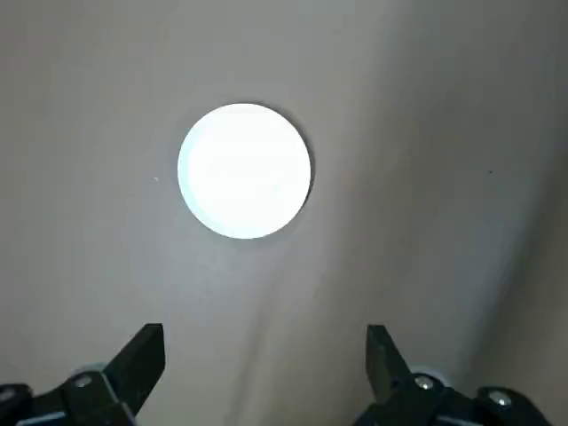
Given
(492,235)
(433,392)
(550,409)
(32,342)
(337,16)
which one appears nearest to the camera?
(433,392)

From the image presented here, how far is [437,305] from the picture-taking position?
1.646 feet

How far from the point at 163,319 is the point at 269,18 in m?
0.46

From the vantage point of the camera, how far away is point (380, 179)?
0.48 meters

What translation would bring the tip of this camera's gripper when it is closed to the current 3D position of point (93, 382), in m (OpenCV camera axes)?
(-0.046, -0.004, -0.060)

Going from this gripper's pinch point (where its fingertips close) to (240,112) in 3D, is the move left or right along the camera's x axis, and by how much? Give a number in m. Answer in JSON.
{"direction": "left", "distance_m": 0.053}

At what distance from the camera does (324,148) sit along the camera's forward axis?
0.47 meters

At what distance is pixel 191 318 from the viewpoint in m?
0.53

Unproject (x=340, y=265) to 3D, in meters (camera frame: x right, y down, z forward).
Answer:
(0.080, 0.070, 0.502)

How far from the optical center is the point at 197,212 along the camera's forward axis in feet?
1.61

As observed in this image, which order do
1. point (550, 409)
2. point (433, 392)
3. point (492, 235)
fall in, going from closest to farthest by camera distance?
point (433, 392), point (492, 235), point (550, 409)

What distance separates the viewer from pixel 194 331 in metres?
0.54

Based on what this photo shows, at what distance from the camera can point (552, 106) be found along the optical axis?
0.45 metres

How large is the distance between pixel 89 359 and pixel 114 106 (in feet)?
1.32

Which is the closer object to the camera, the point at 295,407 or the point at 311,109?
the point at 311,109

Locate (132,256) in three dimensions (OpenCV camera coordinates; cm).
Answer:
(-23.2, 5.9, 52.1)

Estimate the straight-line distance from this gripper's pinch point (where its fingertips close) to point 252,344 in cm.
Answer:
40.7

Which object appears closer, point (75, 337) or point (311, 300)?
point (311, 300)

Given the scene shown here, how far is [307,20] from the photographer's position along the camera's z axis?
0.45 m

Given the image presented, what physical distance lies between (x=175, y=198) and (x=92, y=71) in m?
0.21

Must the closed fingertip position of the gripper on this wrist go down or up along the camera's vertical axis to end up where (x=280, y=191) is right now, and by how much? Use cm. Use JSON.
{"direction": "up", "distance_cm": 8.8}

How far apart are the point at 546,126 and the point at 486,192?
110 mm

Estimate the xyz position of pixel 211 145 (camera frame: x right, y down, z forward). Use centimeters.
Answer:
(-10.2, -10.0, 47.4)

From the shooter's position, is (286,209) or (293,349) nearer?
(286,209)

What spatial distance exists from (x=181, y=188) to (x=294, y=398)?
1.217 ft

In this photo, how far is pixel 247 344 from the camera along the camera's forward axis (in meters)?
0.53

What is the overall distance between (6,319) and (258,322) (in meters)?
0.41
